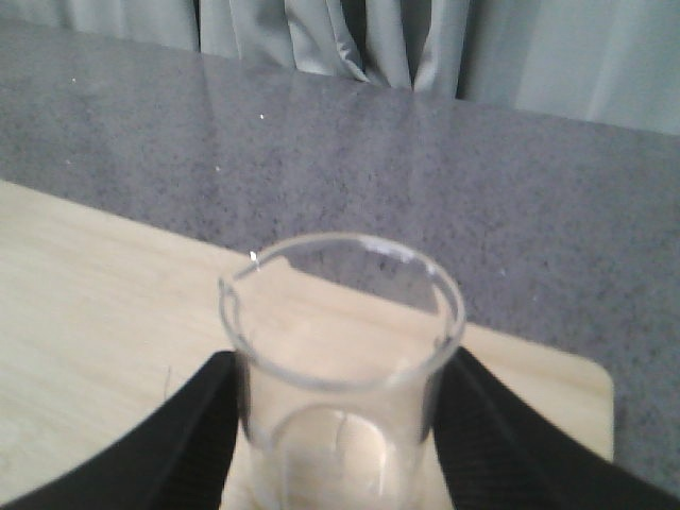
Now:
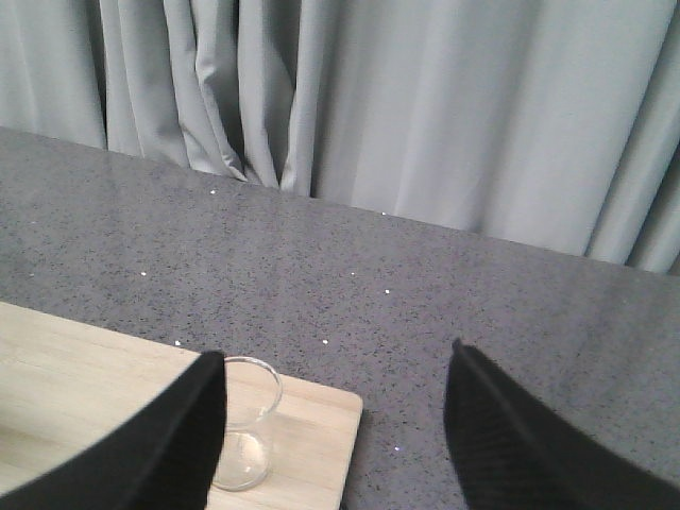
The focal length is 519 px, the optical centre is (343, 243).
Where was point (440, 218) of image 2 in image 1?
[663, 121]
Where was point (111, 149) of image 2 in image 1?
[203, 51]
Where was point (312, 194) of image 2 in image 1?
[459, 95]
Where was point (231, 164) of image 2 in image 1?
[348, 56]
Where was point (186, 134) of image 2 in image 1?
[293, 25]
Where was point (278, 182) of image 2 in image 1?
[412, 80]
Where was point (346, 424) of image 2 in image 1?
[588, 421]
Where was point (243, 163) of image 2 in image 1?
[364, 59]
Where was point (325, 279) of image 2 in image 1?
[490, 189]
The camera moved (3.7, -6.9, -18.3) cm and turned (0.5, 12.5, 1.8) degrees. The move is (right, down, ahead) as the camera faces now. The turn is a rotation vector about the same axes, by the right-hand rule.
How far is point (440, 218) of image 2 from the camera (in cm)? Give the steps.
In image 1: (663, 121)
Lens distortion: small
Corrected for the turn = (663, 121) rotated by (-0.5, -12.5, -1.8) degrees = (520, 130)
Shift in y = 130 − 218 = -88 px
Pixels from centre = 130 − 243 = -113 px
Depth = (focal length × move down − pixels from centre × move ahead) / shift = (519 × (-6.9) − (-113) × (-18.3)) / (-88) = (-3581.1 − 2067.9) / (-88) = -5649 / (-88) = 64.2 cm
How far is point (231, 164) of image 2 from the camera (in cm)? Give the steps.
In image 1: (348, 56)
Lens distortion: small
Corrected for the turn = (348, 56) rotated by (-0.5, -12.5, -1.8) degrees = (227, 59)
Shift in y = 59 − 164 = -105 px
Pixels from centre = 59 − 243 = -184 px
Depth = (focal length × move down − pixels from centre × move ahead) / shift = (519 × (-6.9) − (-184) × (-18.3)) / (-105) = (-3581.1 − 3367.2) / (-105) = -6948.3 / (-105) = 66.2 cm
